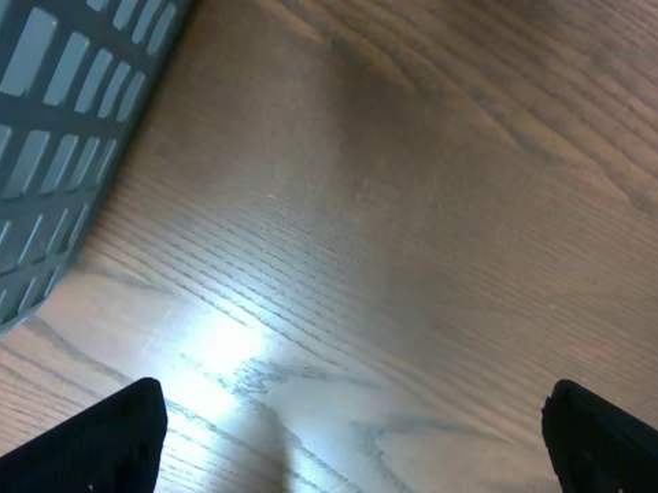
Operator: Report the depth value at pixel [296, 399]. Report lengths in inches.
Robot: Close to 11.8 in.
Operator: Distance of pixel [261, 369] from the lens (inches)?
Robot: 11.7 in.
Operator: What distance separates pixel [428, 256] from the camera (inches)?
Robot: Close to 11.3 in.
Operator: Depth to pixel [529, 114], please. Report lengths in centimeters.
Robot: Looks like 27.6 cm.
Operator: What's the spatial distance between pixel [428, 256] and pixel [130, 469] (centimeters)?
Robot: Just about 22.8 cm.
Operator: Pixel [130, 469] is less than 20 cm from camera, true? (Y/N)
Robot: Y
